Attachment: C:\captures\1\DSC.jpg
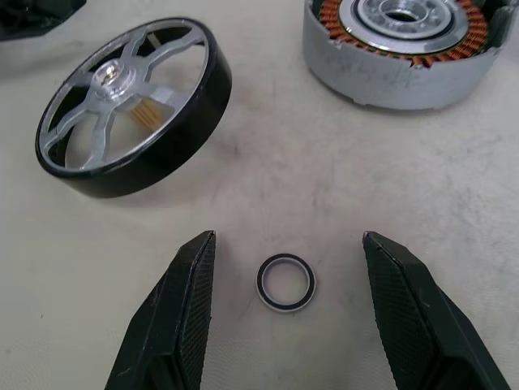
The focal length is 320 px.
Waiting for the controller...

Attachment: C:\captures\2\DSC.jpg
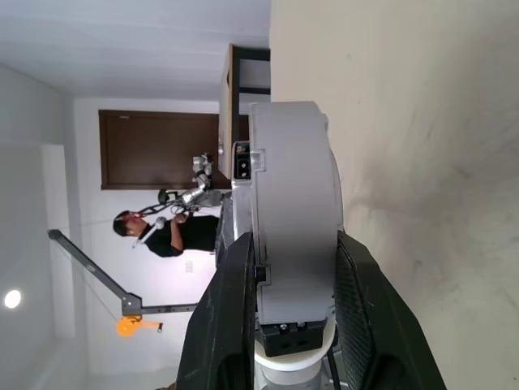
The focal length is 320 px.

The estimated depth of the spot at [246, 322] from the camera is 6.6 cm.
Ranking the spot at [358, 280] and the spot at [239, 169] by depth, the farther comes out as the spot at [239, 169].
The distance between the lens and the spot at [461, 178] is 18.3 cm.
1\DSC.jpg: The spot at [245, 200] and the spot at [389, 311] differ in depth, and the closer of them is the spot at [389, 311].
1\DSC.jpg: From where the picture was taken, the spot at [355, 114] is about 14.7 cm away.
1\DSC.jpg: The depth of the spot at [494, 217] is 11.6 cm.
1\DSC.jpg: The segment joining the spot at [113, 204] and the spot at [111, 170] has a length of 3.7 cm.
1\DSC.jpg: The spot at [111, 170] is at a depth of 10.0 cm.
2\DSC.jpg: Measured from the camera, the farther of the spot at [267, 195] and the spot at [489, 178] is the spot at [489, 178].
